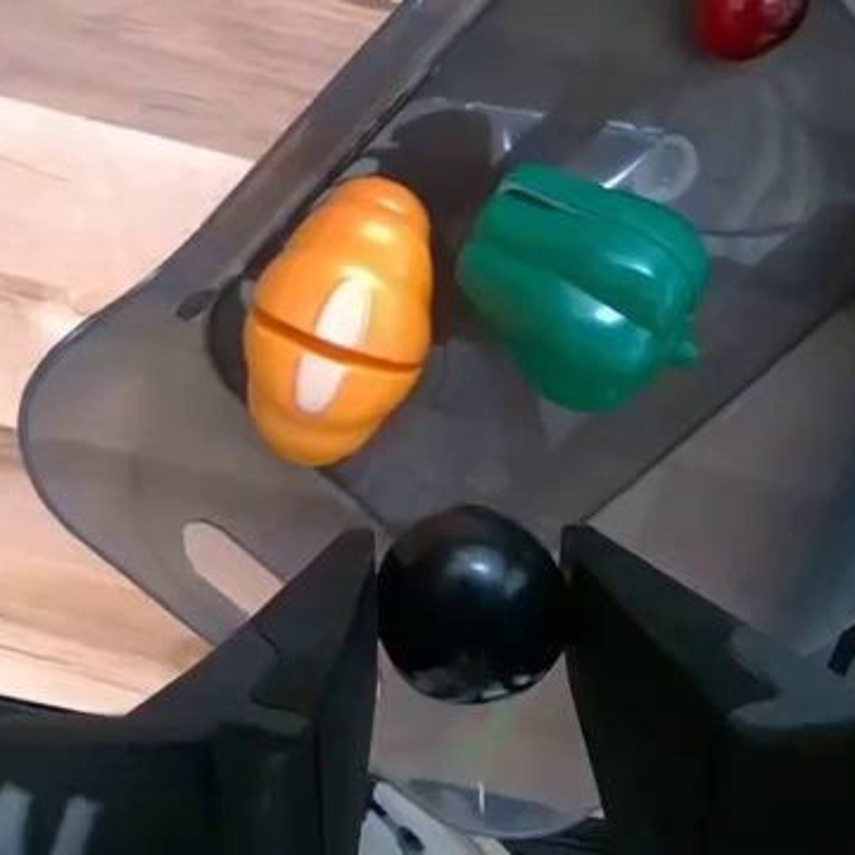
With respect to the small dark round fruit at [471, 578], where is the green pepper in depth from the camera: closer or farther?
farther
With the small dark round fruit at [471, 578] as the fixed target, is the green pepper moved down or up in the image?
down
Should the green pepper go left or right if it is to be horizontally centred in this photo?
left
